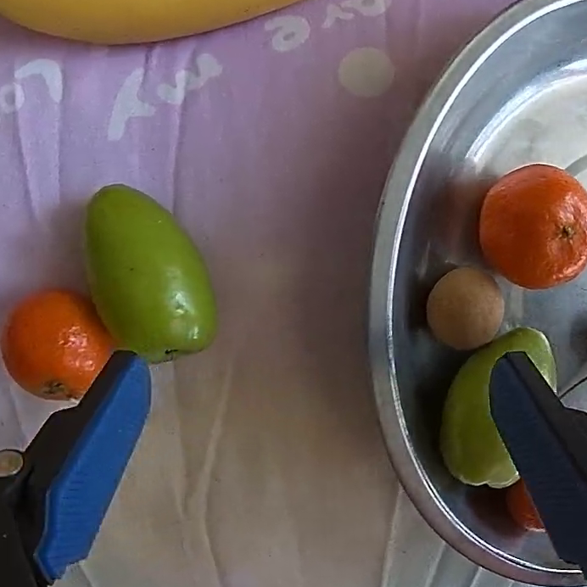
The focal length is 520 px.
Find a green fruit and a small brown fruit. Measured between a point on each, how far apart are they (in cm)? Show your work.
Green fruit: at (147, 271), depth ~ 14.1 cm
Small brown fruit: at (462, 302), depth ~ 15.8 cm
Difference in the image plane ~ 9.4 cm
Depth difference = 15.8 - 14.1 = 1.7 cm
Distance = sqrt(difference in the image plane**2 + depth difference**2) = sqrt(9.4**2 + 1.7**2) = 9.6 cm
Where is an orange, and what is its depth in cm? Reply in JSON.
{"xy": [538, 221], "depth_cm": 14.7}
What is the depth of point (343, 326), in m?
0.171
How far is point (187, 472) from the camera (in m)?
0.164
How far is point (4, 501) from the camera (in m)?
0.060
